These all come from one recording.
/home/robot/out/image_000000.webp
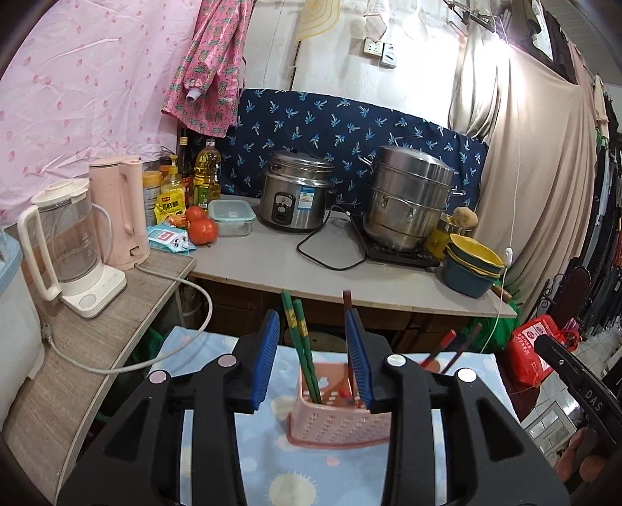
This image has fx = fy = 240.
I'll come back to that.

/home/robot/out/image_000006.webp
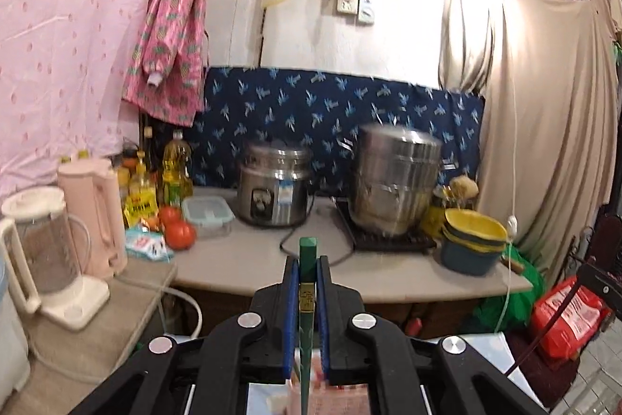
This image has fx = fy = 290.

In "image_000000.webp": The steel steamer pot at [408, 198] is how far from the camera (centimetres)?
66.3
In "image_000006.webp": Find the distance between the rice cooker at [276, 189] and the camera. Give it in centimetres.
87.5
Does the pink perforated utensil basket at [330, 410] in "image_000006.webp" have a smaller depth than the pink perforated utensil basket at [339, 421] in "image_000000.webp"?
No.
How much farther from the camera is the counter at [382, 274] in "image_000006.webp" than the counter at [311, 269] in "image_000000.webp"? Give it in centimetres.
10.4
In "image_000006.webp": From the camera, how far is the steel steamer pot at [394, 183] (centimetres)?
79.7
